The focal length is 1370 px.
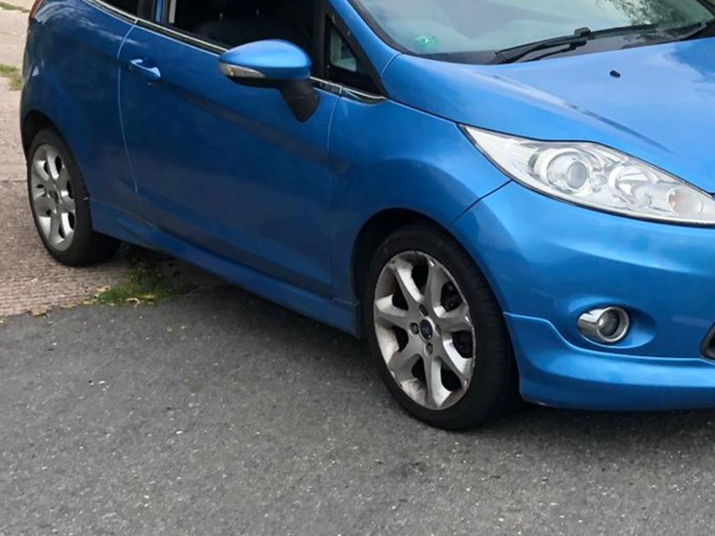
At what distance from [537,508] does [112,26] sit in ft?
9.49

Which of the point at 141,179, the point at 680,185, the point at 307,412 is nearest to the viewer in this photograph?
the point at 680,185

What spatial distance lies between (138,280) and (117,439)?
1.73 metres

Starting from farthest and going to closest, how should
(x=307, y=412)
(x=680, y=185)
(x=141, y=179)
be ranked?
1. (x=141, y=179)
2. (x=307, y=412)
3. (x=680, y=185)

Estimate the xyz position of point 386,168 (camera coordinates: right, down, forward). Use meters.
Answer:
(0.09, -0.31, 4.19)

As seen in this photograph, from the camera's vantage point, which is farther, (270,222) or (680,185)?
(270,222)

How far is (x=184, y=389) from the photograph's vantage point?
15.7 feet

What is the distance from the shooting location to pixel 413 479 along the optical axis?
3.93m

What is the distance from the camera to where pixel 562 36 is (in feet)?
15.3

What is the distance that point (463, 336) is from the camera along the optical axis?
4.12 meters

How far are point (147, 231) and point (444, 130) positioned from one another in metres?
1.85

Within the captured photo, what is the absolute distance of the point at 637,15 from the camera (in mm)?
4957

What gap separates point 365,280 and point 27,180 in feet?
11.7

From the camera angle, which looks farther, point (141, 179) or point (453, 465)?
point (141, 179)

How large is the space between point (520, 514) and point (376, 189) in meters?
1.13

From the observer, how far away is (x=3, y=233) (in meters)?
6.99

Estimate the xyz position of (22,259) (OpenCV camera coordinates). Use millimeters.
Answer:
(-1520, -44, 6531)

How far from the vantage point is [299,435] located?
4.31 metres

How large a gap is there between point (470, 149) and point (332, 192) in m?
0.60

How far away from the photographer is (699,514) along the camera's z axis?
3.57 m

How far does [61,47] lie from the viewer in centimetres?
595

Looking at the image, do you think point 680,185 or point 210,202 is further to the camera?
point 210,202

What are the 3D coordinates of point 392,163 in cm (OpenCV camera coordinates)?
(11, -32, 417)
